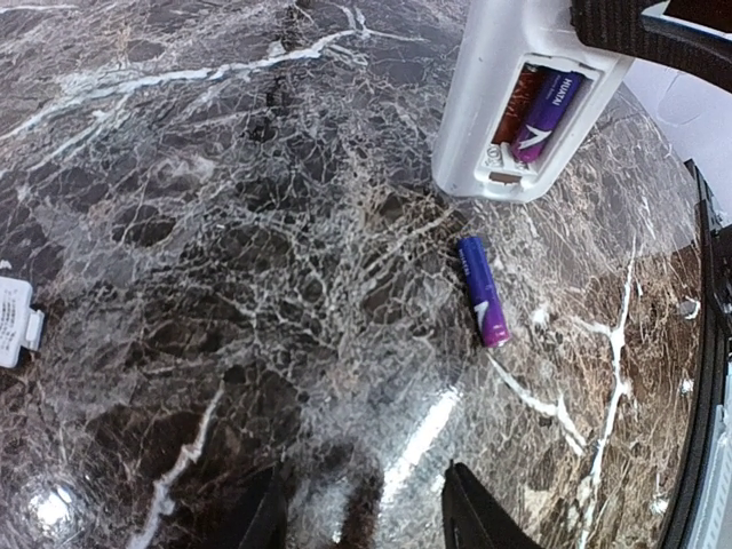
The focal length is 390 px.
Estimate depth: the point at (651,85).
415 mm.
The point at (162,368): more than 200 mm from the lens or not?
Nope.
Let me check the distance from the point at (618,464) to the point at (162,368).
205 mm.
